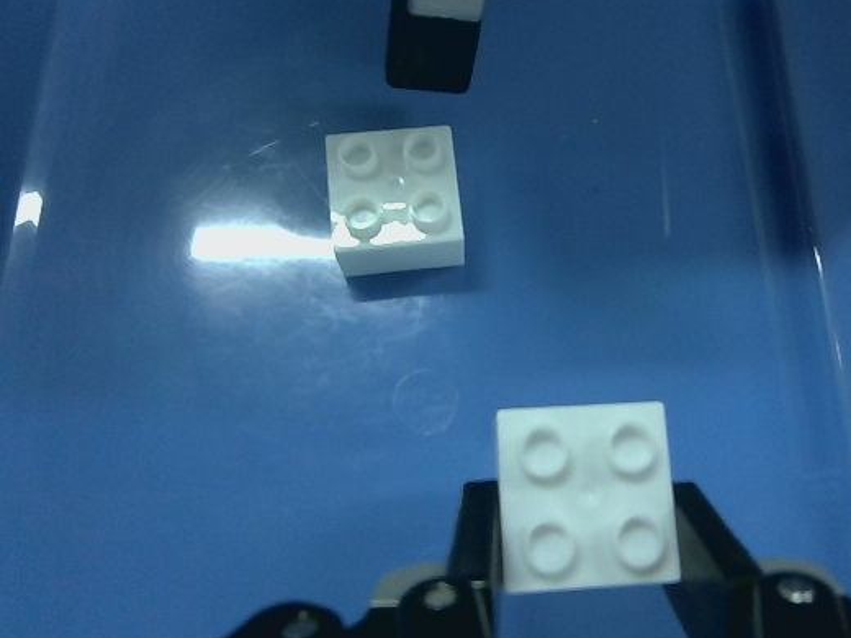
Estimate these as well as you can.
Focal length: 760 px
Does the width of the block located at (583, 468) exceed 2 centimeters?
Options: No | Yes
Yes
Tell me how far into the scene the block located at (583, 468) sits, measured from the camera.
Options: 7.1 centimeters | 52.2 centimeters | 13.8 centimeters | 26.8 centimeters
13.8 centimeters
